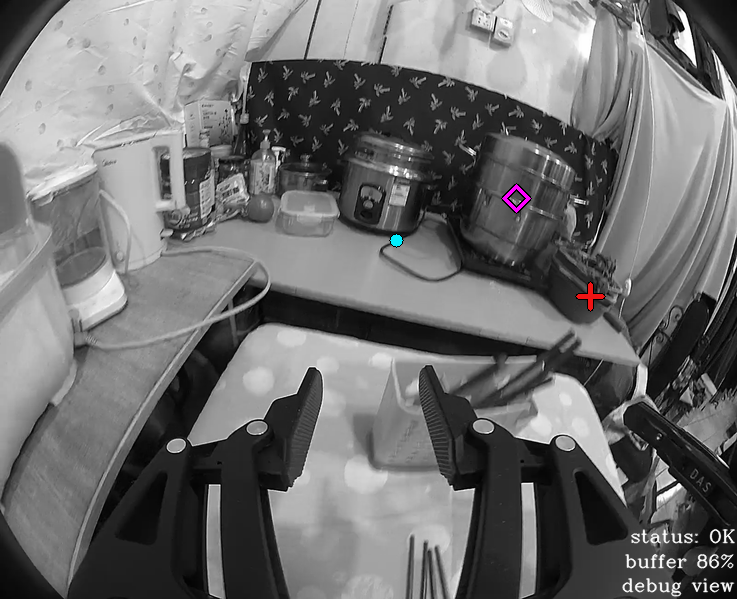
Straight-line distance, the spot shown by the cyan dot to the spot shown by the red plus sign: 21.1 inches.
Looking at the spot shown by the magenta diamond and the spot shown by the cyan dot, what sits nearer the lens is the spot shown by the magenta diamond.
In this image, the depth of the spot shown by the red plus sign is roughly 21.3 inches.
